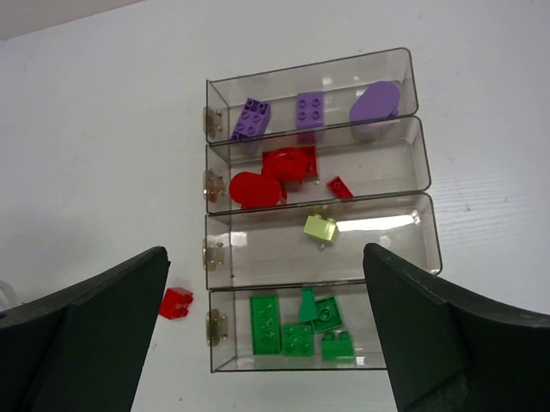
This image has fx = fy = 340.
**Going to the gold latch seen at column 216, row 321 after the yellow-green lego seen at column 321, row 229, would the gripper head left or right?**
left

**Explaining to a person looking back at the camera: is the yellow-green lego seen at column 321, row 229 on their left or right relative to the gold latch?**
left

**Would a small pan to the right move the small red lego seen at column 178, row 298 closer to the edge of the picture?**
yes

**Bucketing x into two bins where bin 0 is the left half, which does the small red lego seen at column 178, row 298 fall in, column 1 or column 0?**
column 0

**Sorting the yellow-green lego seen at column 321, row 229 and the gold latch by pixel row counted from the top, largest first, which ends up first in the list: the gold latch or the yellow-green lego seen at column 321, row 229?**
the gold latch

